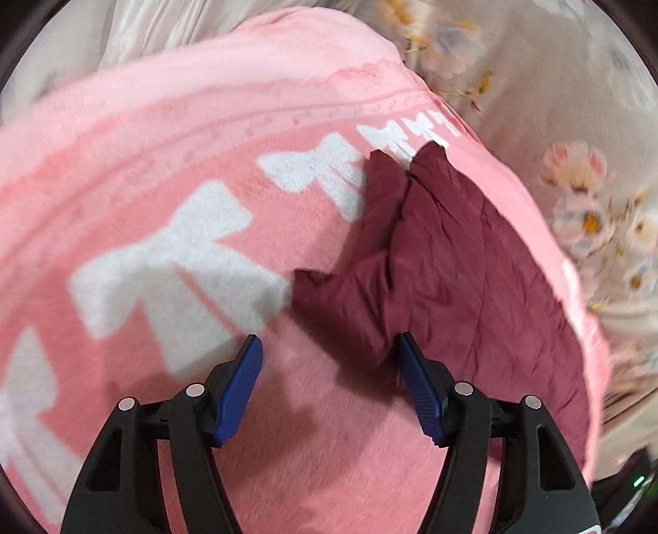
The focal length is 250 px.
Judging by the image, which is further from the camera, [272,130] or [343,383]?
[272,130]

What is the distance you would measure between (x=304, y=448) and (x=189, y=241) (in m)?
0.112

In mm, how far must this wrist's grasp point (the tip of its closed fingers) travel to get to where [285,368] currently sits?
30

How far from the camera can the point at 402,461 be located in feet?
0.358

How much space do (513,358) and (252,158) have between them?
0.809ft

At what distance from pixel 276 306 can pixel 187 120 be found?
163 millimetres

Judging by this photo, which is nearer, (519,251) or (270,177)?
(270,177)

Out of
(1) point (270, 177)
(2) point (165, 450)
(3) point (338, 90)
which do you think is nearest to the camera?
(2) point (165, 450)

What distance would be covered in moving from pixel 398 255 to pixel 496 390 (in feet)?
0.383

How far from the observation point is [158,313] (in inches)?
3.61

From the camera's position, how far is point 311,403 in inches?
4.19

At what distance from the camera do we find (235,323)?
0.107 metres

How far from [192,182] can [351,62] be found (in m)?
0.387

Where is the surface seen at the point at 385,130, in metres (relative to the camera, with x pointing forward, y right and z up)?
(0.288, 0.072, 0.191)

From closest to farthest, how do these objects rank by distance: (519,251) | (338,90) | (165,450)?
(165,450), (519,251), (338,90)

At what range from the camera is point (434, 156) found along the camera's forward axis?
215mm

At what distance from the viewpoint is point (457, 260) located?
157 millimetres

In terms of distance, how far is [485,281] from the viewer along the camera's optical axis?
0.166 m

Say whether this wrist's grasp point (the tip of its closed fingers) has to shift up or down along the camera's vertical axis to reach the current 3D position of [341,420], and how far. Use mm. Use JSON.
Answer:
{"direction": "down", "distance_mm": 34}

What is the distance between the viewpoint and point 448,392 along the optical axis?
7.3 cm

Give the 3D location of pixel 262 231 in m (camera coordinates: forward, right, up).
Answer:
(0.136, -0.038, 0.025)

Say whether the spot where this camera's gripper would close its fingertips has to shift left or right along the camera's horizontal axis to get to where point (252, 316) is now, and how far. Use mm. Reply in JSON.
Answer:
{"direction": "left", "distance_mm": 36}

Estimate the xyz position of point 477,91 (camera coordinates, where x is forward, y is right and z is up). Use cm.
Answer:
(41.1, 35.2, 44.3)

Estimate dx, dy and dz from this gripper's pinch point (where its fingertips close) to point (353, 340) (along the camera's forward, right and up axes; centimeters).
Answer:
(-1.5, 1.1, 0.5)

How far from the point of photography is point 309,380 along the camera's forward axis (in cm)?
11.1

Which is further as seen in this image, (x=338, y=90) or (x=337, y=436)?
(x=338, y=90)

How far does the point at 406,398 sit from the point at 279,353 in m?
0.078
